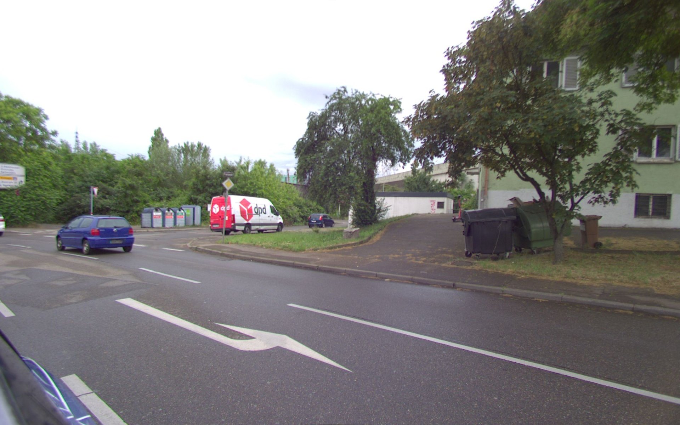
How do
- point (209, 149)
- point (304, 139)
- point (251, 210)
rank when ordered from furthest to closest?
point (209, 149), point (251, 210), point (304, 139)

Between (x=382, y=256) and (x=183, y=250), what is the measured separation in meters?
8.72

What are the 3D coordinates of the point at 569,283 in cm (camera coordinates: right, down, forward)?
(485, 145, 730)

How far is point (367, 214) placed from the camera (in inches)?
737

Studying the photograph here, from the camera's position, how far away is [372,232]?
50.1ft

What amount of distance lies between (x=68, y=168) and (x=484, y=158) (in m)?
45.7

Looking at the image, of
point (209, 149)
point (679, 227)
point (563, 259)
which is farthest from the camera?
point (209, 149)

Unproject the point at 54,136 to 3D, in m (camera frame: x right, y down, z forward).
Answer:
(-24.92, -6.47, 31.38)

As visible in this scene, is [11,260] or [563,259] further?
[11,260]

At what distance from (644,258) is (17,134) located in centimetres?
4109

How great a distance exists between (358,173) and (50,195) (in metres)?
26.7

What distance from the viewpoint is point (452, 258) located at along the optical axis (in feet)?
35.5

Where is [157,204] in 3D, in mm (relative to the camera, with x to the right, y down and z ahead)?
(-18435, -715, 36799)

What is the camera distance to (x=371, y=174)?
18.6m

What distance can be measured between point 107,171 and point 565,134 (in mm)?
43777

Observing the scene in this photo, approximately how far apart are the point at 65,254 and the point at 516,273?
50.2ft

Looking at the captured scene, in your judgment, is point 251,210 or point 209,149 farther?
point 209,149

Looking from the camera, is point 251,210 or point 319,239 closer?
point 319,239

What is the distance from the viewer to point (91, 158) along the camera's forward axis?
147 ft

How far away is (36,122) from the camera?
28952mm

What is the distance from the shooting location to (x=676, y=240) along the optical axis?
10.5 m

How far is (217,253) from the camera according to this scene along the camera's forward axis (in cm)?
1338

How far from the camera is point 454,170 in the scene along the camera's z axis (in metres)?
9.89
